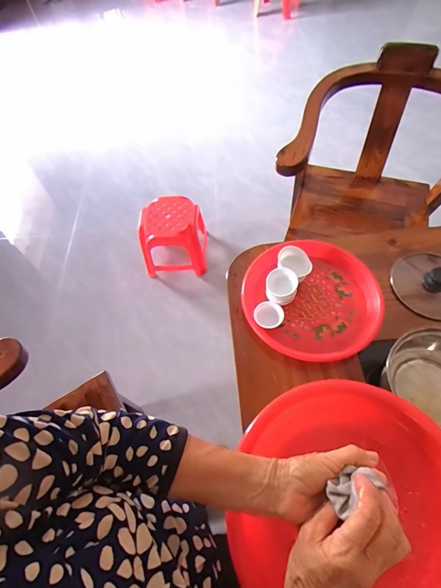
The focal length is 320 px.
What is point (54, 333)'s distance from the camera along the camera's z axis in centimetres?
168.1

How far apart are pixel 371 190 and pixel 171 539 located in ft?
4.233

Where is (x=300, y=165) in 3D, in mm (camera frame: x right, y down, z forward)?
(251, -404, 994)

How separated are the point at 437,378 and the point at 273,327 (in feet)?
0.881

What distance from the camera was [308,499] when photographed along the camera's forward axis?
314mm

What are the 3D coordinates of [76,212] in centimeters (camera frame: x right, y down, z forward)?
(-96.1, -54.3, 210.6)

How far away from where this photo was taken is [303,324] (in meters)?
0.600

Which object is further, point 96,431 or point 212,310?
point 212,310

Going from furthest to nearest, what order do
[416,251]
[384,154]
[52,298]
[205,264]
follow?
[52,298] → [205,264] → [384,154] → [416,251]

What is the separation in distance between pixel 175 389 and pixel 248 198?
1.074 metres

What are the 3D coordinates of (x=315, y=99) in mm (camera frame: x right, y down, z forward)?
(307, -628, 1021)

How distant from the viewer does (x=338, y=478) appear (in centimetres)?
31.9

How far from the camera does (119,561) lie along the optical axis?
251mm

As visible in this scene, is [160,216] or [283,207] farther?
[283,207]

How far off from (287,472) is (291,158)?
0.889 metres

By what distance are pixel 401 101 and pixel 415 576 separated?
126.4 cm

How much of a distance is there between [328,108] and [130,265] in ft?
5.469

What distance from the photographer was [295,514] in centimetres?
31.1

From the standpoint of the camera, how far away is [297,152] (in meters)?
0.962

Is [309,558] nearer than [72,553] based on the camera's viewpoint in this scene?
No

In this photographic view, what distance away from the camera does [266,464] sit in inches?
12.91

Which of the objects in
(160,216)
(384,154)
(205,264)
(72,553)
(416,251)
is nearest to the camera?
(72,553)

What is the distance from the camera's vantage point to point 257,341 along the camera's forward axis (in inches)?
23.14
